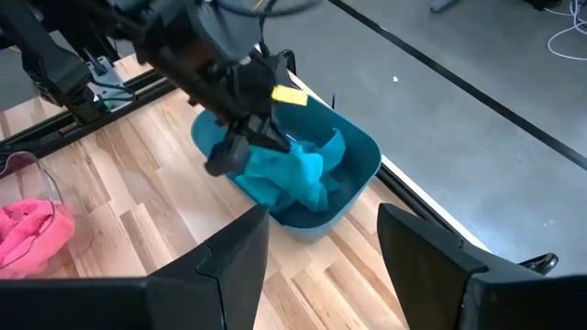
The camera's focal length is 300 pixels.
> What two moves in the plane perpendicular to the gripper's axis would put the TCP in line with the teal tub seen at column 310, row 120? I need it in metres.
To center the teal tub seen at column 310, row 120 on the tool axis, the gripper moves 0.01 metres right and 0.05 metres down.
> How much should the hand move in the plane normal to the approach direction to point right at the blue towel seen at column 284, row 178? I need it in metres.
To center the blue towel seen at column 284, row 178 on the tool axis, the gripper moves 0.03 metres left and 0.13 metres down.
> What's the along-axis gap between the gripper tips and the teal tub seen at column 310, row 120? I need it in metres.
0.42 metres forward.
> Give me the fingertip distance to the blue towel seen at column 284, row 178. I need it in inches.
Around 14 inches to the blue towel seen at column 284, row 178.
